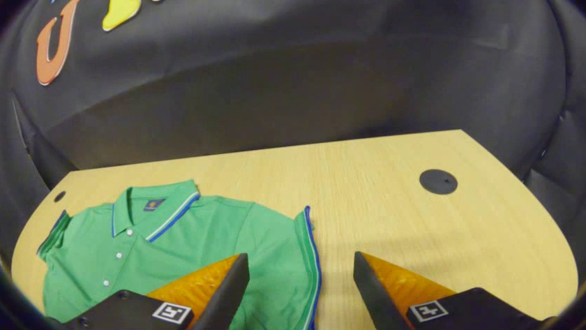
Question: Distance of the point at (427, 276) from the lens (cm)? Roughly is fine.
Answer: 15 centimeters

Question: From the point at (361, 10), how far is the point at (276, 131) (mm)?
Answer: 271 millimeters

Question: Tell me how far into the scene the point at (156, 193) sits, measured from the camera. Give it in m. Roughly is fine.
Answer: 0.32 meters

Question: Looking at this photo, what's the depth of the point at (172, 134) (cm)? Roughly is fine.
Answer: 39 centimeters

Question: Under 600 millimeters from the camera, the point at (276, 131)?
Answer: yes

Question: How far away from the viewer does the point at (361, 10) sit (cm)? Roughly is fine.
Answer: 24 centimeters

